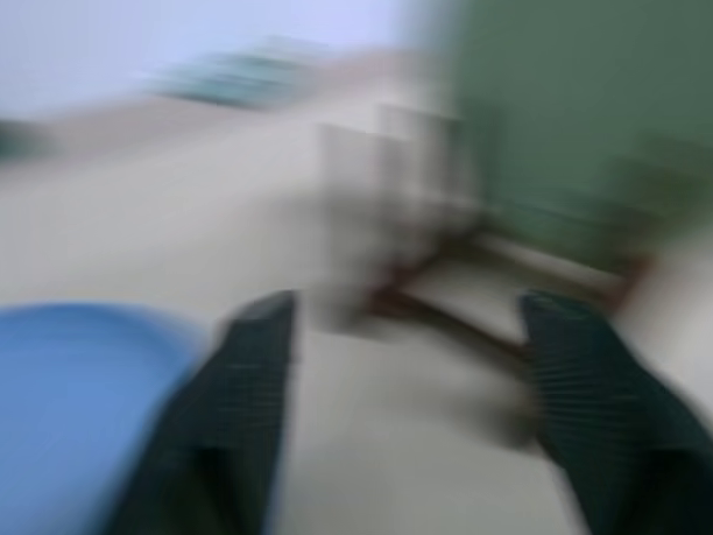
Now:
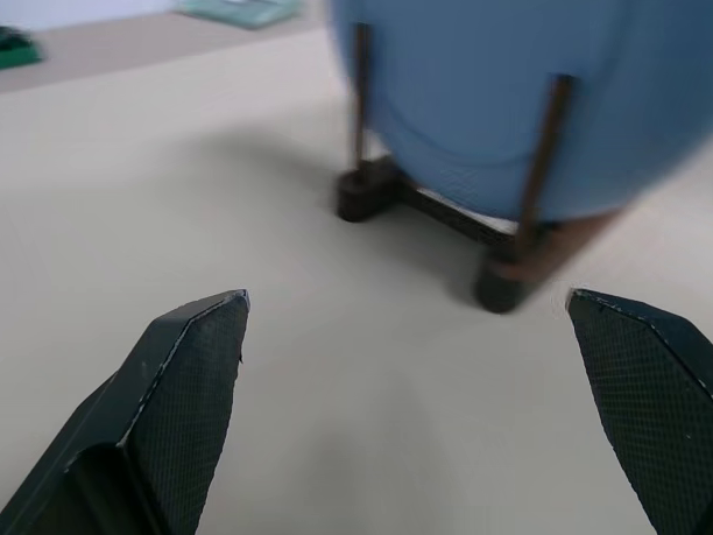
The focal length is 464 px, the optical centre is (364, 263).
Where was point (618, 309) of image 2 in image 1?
on the gripper
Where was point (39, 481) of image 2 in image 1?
on the gripper
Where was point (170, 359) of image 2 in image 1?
on the gripper
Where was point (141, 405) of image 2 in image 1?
on the gripper
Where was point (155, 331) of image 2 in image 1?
on the gripper
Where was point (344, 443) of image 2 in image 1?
out of view
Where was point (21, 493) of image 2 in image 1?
on the gripper
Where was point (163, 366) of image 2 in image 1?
on the gripper
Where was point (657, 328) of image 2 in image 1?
on the gripper
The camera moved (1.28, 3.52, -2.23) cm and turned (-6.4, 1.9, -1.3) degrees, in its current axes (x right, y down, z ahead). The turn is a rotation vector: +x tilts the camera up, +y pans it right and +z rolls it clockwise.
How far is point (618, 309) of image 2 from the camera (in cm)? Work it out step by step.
Match in image 1: it moves with the camera, so can't triangulate
Depth by eye ≈ 8.3 cm
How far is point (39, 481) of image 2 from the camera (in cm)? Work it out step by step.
Match in image 1: it moves with the camera, so can't triangulate
Depth by eye ≈ 5.3 cm
